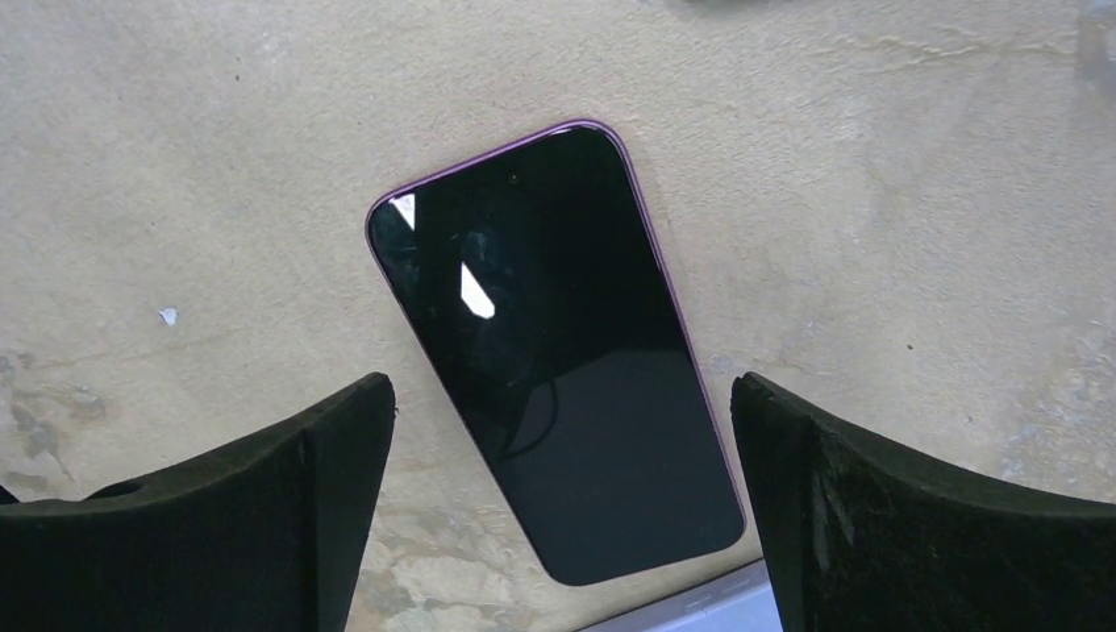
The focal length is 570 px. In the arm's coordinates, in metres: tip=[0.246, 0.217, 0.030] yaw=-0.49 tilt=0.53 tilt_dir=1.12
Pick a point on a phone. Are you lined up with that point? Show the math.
Phone: pixel (513, 242)
Where the gripper would land: (564, 358)
Error right in the picture ≈ -0.013 m
Error up in the picture ≈ 0.034 m
Picture right, in the arm's axes = (cos(yaw), sin(yaw)) = (cos(-0.49), sin(-0.49)) = (0.882, -0.471)
Picture up, in the arm's axes = (-sin(yaw), cos(yaw)) = (0.471, 0.882)
Move = error right × picture right + error up × picture up = -0.013 × (0.882, -0.471) + 0.034 × (0.471, 0.882) = (0.005, 0.036) m
Goal = tip + move = (0.246, 0.217) + (0.005, 0.036) = (0.251, 0.253) m
Length of the move = √(0.005² + 0.036²) = 0.036 m
Lined up (within 0.02 m)? 0.036 ≥ 0.02, so no
